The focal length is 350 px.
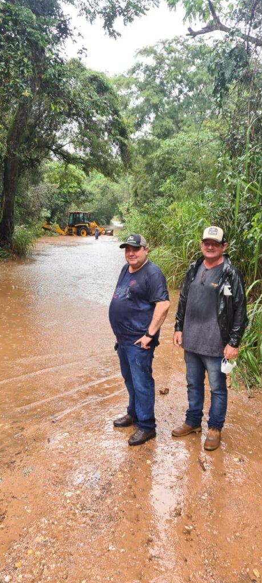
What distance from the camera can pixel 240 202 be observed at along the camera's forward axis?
483 cm

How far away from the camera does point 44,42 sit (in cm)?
665

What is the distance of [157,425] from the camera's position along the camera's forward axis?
2.93m

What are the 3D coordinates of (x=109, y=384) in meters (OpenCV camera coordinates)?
(-0.23, 0.98, 3.70)

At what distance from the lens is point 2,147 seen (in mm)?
8383

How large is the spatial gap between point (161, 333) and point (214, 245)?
312 cm

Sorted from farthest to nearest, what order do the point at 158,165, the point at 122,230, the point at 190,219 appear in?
the point at 122,230 → the point at 158,165 → the point at 190,219

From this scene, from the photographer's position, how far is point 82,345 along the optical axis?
4.91 m

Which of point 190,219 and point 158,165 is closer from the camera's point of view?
point 190,219

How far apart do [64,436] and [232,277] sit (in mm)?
1772

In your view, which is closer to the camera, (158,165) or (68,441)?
(68,441)

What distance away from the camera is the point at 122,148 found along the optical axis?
13.4 metres

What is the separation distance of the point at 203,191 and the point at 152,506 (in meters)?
6.34

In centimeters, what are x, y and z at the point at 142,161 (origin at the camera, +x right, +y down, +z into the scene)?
(60, -693, 1882)

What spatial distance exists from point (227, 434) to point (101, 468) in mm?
1056

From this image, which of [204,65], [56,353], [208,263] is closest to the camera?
[208,263]

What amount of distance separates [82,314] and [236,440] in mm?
4179

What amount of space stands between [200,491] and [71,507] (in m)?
0.80

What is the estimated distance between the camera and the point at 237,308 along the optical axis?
2388 mm

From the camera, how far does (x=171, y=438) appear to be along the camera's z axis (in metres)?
2.75

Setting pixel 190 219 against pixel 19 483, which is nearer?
pixel 19 483

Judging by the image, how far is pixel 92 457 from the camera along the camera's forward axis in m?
2.51

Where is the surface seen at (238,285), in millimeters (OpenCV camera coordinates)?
(729, -41, 2392)
